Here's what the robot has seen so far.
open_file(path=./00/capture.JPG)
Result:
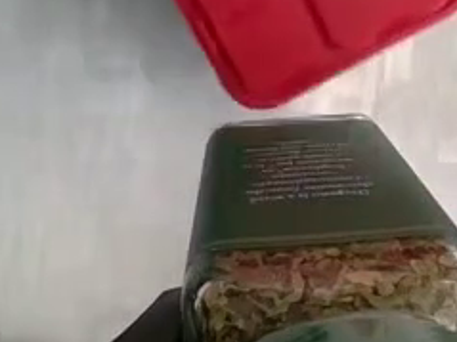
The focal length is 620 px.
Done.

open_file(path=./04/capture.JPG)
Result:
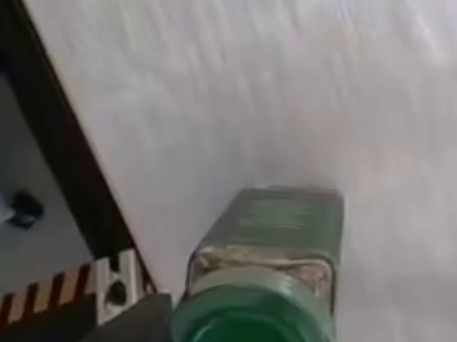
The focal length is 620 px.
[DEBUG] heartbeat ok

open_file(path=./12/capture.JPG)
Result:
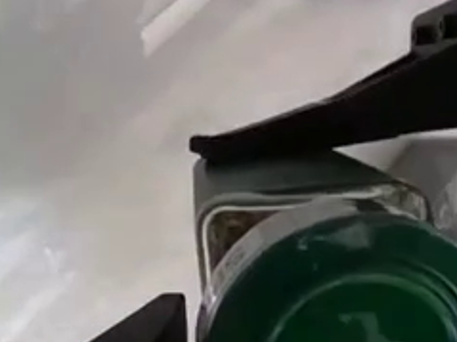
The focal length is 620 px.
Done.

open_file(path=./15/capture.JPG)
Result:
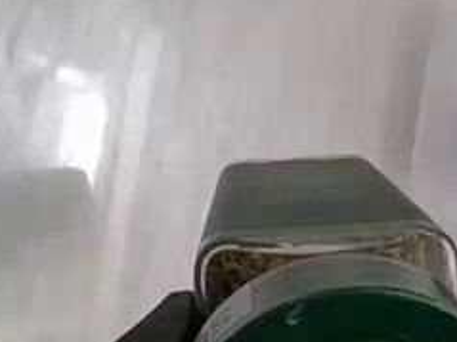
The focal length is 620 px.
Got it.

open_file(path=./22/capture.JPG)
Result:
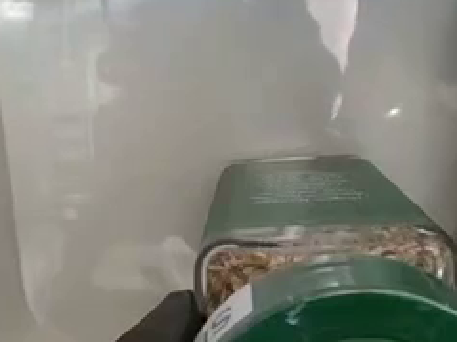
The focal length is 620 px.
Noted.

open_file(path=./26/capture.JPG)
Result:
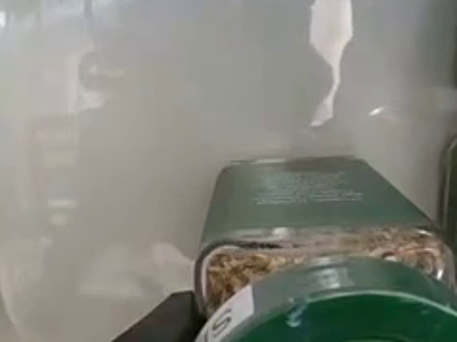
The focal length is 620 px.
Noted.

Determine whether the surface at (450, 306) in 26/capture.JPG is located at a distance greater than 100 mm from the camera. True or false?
False

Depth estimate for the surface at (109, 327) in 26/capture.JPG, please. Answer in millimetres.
It's roughly 180 mm from the lens.

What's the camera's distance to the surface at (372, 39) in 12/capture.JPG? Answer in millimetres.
Maybe 390 mm.

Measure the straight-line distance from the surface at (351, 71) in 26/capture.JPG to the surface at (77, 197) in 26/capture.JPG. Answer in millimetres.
Best guess: 84 mm.

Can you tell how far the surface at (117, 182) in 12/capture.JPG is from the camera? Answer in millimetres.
Around 281 mm.

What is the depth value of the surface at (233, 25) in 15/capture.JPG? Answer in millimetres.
312 mm from the camera.

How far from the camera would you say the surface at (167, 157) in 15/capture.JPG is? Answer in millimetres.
Close to 291 mm.

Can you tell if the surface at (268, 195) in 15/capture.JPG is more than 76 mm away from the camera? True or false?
True

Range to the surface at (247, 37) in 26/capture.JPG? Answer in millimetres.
It's 172 mm away.

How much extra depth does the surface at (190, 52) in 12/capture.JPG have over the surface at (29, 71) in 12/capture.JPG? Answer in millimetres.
50 mm more distance.

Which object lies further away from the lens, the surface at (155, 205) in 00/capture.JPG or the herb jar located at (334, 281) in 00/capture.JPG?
Farther: the surface at (155, 205) in 00/capture.JPG

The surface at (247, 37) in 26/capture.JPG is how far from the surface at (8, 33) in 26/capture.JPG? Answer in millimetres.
Close to 63 mm.

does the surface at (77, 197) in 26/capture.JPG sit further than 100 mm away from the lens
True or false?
True

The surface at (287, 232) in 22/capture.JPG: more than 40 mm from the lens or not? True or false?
True

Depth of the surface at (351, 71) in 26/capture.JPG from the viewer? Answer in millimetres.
Estimated at 175 mm.

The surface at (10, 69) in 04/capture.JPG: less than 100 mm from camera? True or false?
False

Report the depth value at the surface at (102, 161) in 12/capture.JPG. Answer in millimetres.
Depth: 275 mm.

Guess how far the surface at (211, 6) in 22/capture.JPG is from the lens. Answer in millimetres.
Maybe 171 mm.

